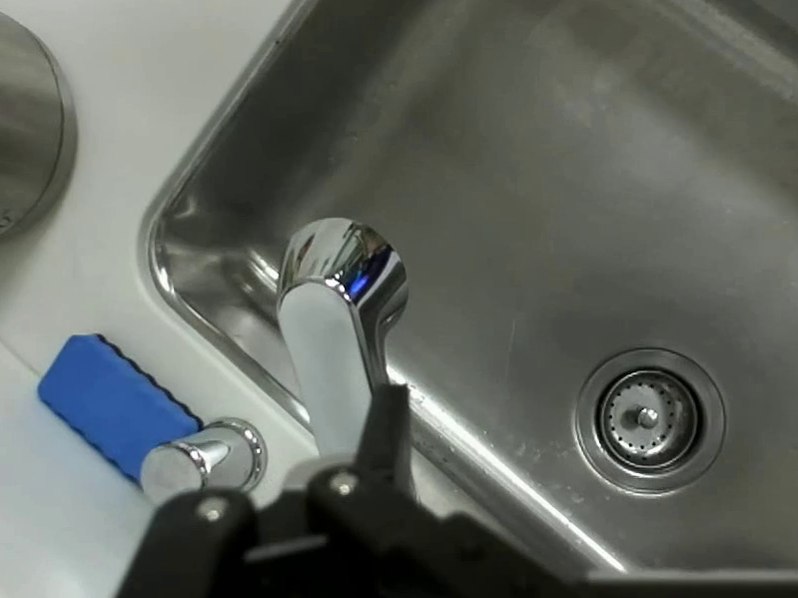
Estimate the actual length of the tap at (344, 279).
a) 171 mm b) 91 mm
b
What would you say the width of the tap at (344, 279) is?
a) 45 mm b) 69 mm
a
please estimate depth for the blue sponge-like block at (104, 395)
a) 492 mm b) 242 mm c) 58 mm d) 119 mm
a
